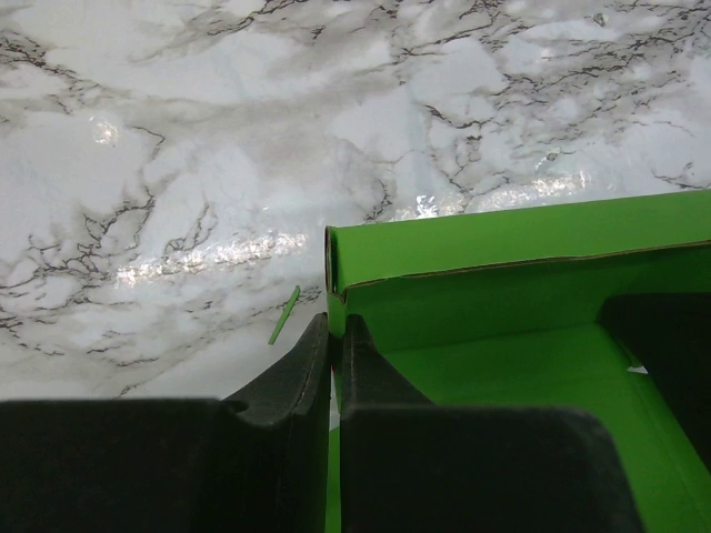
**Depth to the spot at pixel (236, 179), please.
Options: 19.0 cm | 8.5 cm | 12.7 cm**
19.0 cm

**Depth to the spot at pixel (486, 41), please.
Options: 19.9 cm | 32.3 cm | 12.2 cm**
19.9 cm

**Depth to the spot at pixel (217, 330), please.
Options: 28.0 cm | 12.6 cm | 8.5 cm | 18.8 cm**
18.8 cm

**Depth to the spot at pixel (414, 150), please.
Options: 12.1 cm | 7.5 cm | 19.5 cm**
19.5 cm

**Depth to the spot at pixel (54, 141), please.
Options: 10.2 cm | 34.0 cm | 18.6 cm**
18.6 cm

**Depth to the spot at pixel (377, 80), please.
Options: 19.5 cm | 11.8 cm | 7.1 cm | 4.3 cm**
19.5 cm

